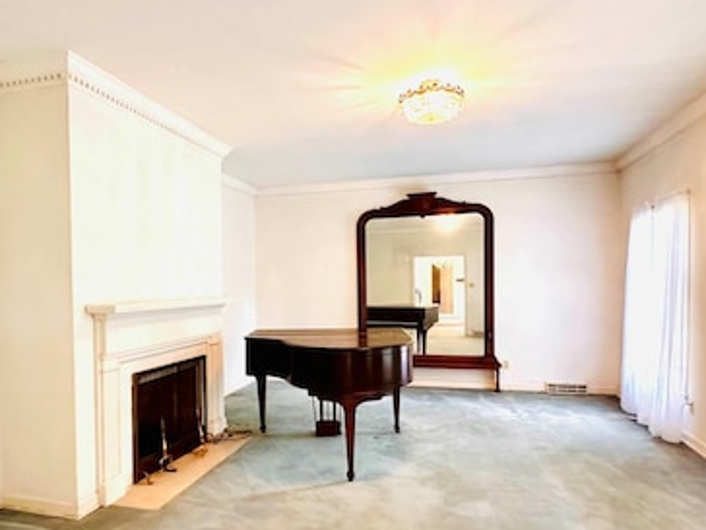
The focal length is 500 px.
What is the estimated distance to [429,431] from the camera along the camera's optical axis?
422 cm

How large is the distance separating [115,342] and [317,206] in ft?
13.0

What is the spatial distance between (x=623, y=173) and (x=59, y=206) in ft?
18.0

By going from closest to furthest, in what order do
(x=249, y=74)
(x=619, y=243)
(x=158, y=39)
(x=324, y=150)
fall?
(x=158, y=39)
(x=249, y=74)
(x=324, y=150)
(x=619, y=243)

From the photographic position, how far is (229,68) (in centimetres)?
288

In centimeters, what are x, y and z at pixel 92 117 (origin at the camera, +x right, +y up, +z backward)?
(-153, 85, -282)

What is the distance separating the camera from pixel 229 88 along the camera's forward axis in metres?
3.17

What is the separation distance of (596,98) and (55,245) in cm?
363

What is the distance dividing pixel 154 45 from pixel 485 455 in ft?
11.2

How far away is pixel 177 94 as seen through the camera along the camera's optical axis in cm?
321

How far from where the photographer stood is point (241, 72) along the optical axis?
2940 mm

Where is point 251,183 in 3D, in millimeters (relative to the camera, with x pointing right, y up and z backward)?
(-1334, 1011, -6275)

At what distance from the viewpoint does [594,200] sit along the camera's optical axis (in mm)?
5868

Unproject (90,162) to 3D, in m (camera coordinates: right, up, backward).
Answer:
(-1.53, 0.59, -2.78)

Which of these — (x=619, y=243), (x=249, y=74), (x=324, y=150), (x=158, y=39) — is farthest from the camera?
(x=619, y=243)

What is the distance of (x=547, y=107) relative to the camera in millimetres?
3844

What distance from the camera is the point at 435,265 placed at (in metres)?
6.11

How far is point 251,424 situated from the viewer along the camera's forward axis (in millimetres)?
4387

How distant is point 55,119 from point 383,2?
6.03 feet

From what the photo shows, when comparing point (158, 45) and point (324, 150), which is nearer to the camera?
point (158, 45)

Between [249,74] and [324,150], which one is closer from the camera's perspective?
[249,74]

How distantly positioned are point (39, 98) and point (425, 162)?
3.71m

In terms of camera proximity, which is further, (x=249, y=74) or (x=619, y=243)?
(x=619, y=243)
